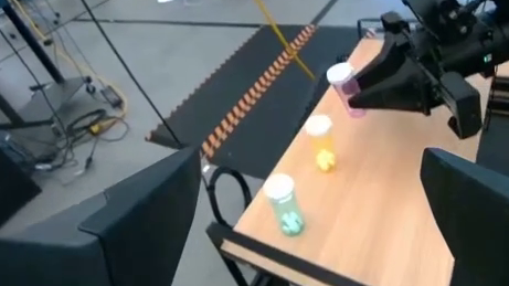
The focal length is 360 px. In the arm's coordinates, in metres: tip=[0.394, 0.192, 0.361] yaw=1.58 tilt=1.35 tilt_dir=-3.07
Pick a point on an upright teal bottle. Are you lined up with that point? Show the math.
Upright teal bottle: pixel (285, 204)
Going straight down, the gripper lands: below the picture
Error right in the picture ≈ -0.043 m
Error up in the picture ≈ 0.128 m
Picture right, in the arm's axes = (cos(yaw), sin(yaw)) = (cos(1.58), sin(1.58)) = (-0.009, 1.000)
Picture up, in the arm's axes = (-sin(yaw), cos(yaw)) = (-1.000, -0.009)
Move = error right × picture right + error up × picture up = -0.043 × (-0.009, 1.000) + 0.128 × (-1.000, -0.009) = (-0.128, -0.044) m
New position = tip + move = (0.394, 0.192) + (-0.128, -0.044) = (0.266, 0.148) m
Distance to move = √((-0.128)² + (-0.044)²) = 0.135 m
Lined up (within 0.02 m)? 0.135 ≥ 0.02, so no
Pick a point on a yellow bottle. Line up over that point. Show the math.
Yellow bottle: pixel (320, 144)
Going straight down, the gripper lands: below the picture
Error right in the picture ≈ -0.005 m
Error up in the picture ≈ 0.204 m
Picture right, in the arm's axes = (cos(yaw), sin(yaw)) = (cos(1.58), sin(1.58)) = (-0.009, 1.000)
Picture up, in the arm's axes = (-sin(yaw), cos(yaw)) = (-1.000, -0.009)
Move = error right × picture right + error up × picture up = -0.005 × (-0.009, 1.000) + 0.204 × (-1.000, -0.009) = (-0.204, -0.007) m
New position = tip + move = (0.394, 0.192) + (-0.204, -0.007) = (0.190, 0.185) m
Distance to move = √((-0.204)² + (-0.007)²) = 0.204 m
Lined up before the move (within 0.02 m)? 0.204 ≥ 0.02, so no
